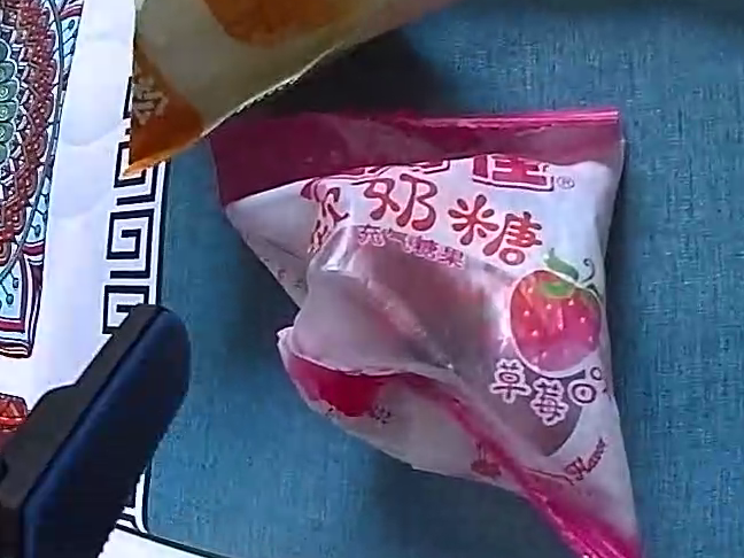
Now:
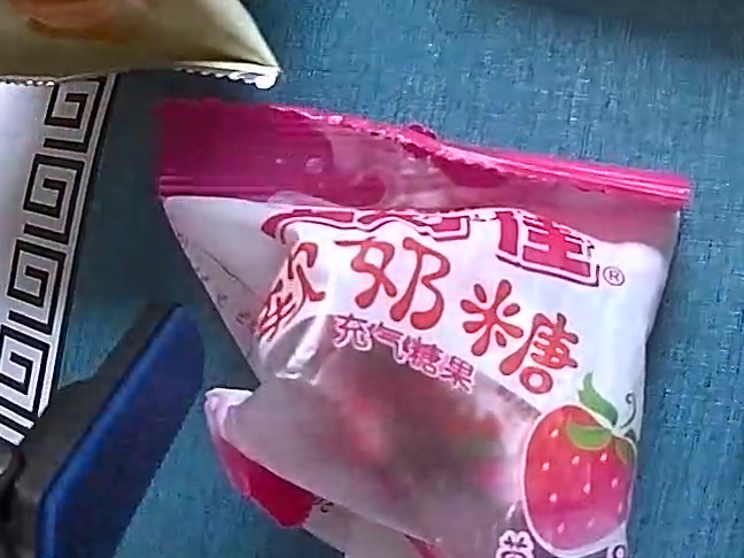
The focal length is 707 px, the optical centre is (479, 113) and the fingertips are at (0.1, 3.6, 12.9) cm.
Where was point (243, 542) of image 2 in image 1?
[330, 481]
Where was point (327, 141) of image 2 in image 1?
[341, 134]
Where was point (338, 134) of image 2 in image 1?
[347, 126]
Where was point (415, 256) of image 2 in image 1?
[410, 184]
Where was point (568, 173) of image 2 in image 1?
[523, 120]
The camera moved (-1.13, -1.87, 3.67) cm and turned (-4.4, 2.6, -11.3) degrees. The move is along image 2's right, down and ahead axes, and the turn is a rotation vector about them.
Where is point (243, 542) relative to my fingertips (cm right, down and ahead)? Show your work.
Same point in image 1: (330, 481)
Lens distortion: too large to triangulate
Depth by eye ≈ 12.0 cm
Right of the camera ≈ -4.8 cm
Down from the camera ≈ 8.8 cm
Offset = (right, down, depth) - fingertips = (-4.8, 8.8, 12.0) - (0.1, 3.6, 12.9) = (-4.9, 5.2, -0.9) cm
Is that point where the fingertips would close? no
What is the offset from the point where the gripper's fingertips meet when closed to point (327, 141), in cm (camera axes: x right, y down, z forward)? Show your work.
Same point in image 1: (341, 134)
Lens distortion: small
Without the rotation = (341, 134) rotated by (4.4, -2.6, 11.3) degrees = (311, 49)
Parallax in y = 49 - 141 = -92 px
Pixels from centre = 49 - 113 = -64 px
Depth = (focal length * move down - pixels from centre * move ahead) / parallax = (707 * (-1.87) - (-64) * 3.67) / (-92) = (-1322.09 - (-234.88)) / (-92) = -1087.21 / (-92) = 11.8 cm
Right of the camera = (x - centre x) * depth / focal length = (327 - 479) * 11.8 / 707 = -2.5 cm
Down from the camera = (y - centre y) * depth / focal length = (141 - 113) * 11.8 / 707 = 0.5 cm
Offset = (right, down, depth) - fingertips = (-2.5, 0.5, 11.8) - (0.1, 3.6, 12.9) = (-2.6, -3.1, -1.1) cm
Is that point where the fingertips would close? no
